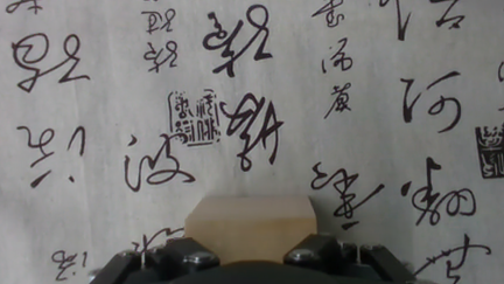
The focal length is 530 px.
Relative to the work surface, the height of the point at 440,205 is 0.0 centimeters.
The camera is 29.7 centimeters above the work surface.
